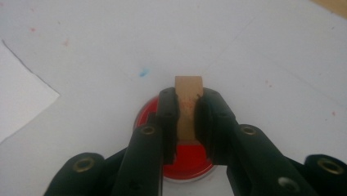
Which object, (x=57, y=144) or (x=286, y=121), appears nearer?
(x=57, y=144)

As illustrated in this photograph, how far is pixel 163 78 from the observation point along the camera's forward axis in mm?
189

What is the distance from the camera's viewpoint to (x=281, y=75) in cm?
20.5

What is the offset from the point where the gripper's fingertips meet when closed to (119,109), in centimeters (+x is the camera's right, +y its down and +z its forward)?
(-6.0, 0.3, 5.7)

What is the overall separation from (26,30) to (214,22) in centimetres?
22.4

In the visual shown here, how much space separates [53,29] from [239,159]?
0.777 feet

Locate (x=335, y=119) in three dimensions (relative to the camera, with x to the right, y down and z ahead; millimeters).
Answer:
(172, 22, 186)

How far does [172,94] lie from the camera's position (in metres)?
0.103

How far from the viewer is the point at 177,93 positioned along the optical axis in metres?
0.109

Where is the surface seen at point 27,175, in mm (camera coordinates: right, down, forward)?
(-116, 61, 140)

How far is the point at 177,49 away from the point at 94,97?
0.105 m

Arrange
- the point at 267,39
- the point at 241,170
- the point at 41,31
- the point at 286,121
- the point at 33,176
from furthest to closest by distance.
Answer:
the point at 267,39 > the point at 41,31 > the point at 286,121 > the point at 33,176 > the point at 241,170

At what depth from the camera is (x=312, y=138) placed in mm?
175

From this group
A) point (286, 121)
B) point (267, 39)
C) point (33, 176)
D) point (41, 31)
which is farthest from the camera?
point (267, 39)

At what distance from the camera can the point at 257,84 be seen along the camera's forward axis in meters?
0.196

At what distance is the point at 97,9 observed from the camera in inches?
8.81

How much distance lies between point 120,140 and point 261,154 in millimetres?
125

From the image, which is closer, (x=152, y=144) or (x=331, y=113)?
(x=152, y=144)

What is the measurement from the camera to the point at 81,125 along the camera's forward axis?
16.0 centimetres

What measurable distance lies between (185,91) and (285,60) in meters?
0.172

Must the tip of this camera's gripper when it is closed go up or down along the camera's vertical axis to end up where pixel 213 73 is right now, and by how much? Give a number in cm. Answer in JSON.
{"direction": "up", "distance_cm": 3.6}

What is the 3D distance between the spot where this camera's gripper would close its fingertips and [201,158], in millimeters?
52

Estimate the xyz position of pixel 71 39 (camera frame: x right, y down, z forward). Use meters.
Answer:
(-0.115, -0.067, 0.200)

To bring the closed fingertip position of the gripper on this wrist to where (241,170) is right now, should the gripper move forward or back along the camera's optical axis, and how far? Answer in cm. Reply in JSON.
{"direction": "back", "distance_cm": 4.8}

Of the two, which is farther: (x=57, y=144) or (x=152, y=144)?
(x=57, y=144)

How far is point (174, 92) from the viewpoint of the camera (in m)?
0.108

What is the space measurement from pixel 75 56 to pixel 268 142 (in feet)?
0.651
